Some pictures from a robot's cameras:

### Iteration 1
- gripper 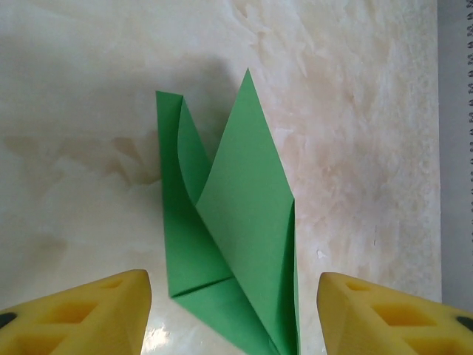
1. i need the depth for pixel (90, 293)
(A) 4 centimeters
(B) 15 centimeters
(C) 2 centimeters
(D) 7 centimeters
(D)
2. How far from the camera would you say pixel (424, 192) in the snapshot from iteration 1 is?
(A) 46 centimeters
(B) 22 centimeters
(A)
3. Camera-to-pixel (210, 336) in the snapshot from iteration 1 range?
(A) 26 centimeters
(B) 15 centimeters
(B)

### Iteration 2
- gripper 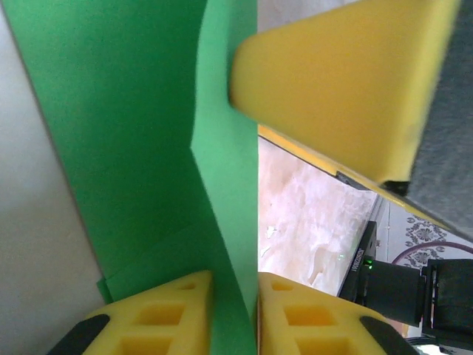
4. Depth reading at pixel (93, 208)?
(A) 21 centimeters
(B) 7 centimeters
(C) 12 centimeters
(B)
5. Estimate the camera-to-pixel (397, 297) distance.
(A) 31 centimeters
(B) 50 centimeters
(A)

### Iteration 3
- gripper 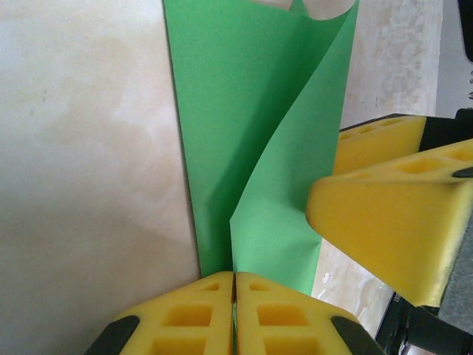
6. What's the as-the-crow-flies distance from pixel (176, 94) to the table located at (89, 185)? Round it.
3 centimeters.

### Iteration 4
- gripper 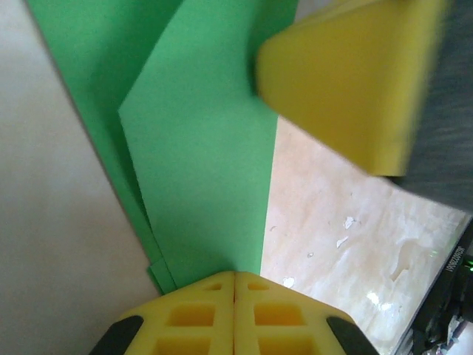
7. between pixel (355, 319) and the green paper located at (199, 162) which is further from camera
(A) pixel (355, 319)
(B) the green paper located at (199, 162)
(A)

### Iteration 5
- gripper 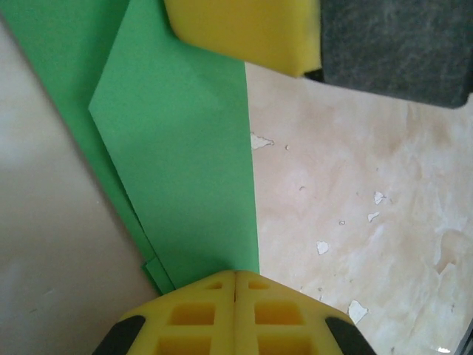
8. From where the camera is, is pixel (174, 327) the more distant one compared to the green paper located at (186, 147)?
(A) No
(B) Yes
(A)
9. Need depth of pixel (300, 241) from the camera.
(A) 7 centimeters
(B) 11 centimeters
(B)
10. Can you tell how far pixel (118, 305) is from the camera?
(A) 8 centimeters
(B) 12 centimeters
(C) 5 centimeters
(A)
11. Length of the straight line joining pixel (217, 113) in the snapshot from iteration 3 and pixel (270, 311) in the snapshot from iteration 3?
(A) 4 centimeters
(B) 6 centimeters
(B)
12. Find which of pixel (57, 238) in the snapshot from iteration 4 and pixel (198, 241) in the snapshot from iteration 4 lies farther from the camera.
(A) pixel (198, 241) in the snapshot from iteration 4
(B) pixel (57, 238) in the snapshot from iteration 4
(A)
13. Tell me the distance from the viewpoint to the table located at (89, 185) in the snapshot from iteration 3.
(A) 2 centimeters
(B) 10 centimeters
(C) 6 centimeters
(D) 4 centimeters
(C)
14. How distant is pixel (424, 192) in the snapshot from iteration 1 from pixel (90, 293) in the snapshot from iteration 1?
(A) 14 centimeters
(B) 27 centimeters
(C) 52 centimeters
(C)
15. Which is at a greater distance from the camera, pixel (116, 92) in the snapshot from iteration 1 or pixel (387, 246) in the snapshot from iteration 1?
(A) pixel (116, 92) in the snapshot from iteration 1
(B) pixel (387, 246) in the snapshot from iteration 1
(B)
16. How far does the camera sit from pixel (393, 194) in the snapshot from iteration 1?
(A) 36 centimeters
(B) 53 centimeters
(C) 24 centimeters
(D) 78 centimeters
(A)
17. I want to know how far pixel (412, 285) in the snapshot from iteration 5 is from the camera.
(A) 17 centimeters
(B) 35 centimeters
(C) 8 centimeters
(A)
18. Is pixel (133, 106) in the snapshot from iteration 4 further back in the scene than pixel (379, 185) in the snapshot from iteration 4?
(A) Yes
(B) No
(B)
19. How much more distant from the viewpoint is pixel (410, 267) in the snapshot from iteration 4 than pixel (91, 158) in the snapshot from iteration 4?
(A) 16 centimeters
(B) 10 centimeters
(A)
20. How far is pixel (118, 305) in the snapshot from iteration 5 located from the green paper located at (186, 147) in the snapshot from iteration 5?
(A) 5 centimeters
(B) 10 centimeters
(A)
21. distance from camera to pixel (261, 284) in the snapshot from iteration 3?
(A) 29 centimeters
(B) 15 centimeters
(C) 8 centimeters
(C)
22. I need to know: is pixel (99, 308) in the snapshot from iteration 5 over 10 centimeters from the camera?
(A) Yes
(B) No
(B)
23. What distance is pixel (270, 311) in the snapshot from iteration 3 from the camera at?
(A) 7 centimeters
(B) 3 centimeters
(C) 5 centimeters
(A)
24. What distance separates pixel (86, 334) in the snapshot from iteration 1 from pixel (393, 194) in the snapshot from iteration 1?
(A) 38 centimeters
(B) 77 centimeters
(A)
